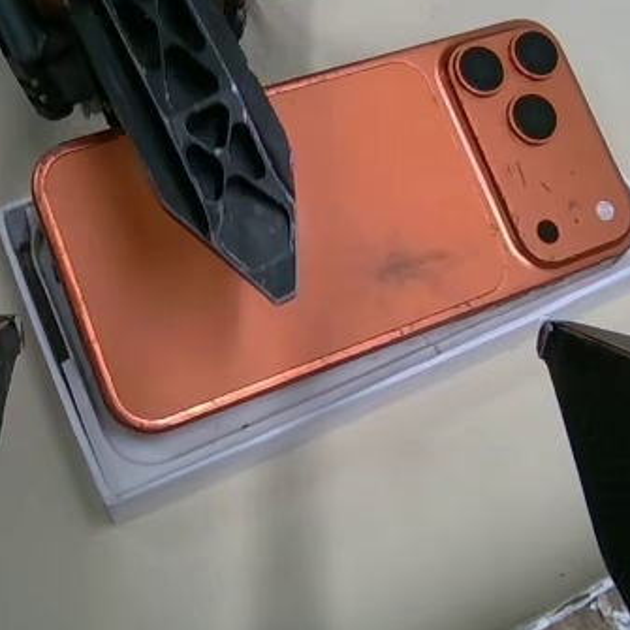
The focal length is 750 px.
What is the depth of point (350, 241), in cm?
19.1
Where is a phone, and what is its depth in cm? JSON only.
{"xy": [461, 183], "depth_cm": 20.2}
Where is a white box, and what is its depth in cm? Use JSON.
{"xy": [140, 472], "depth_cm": 18.6}
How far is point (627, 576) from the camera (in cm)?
8.1
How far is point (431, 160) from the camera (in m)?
0.202
